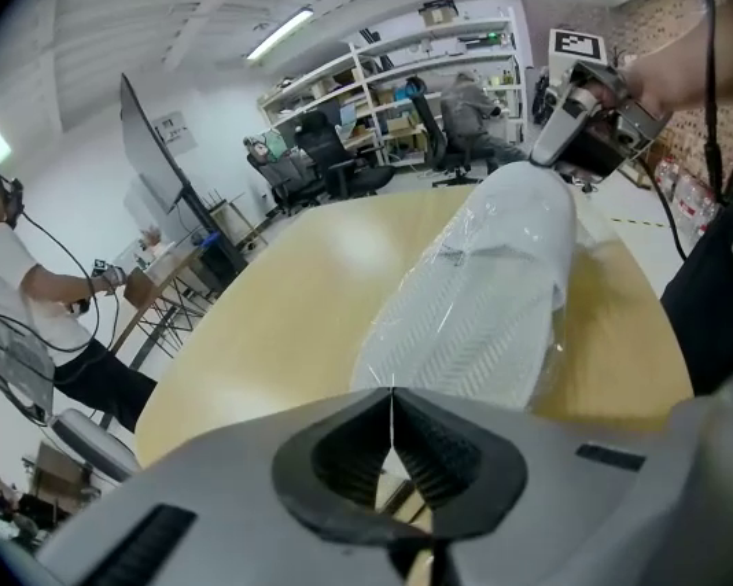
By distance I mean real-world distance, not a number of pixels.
**Tell me the distance between the point at x=346, y=198 and the point at x=363, y=117. Reply in plain English.**
The point at x=346, y=198 and the point at x=363, y=117 are 6.6 feet apart.

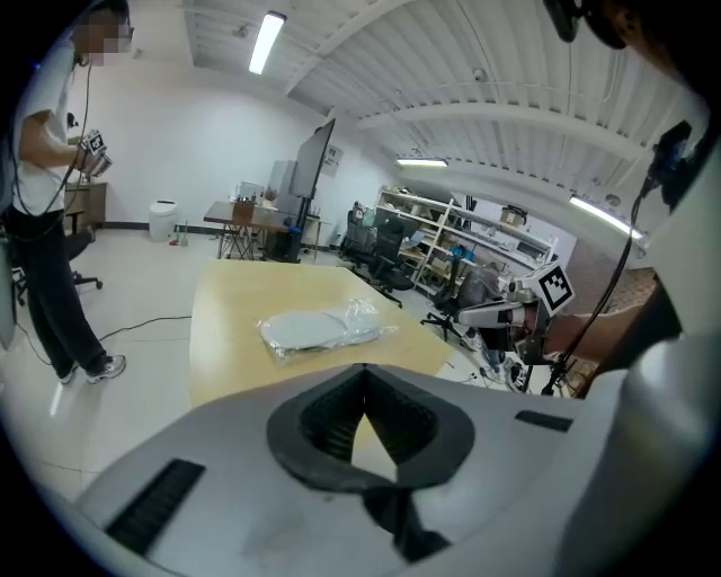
**Tell me the distance between the point at x=255, y=142 and the point at x=425, y=156. Reply in plain English.**
The point at x=255, y=142 and the point at x=425, y=156 are 11.8 feet apart.

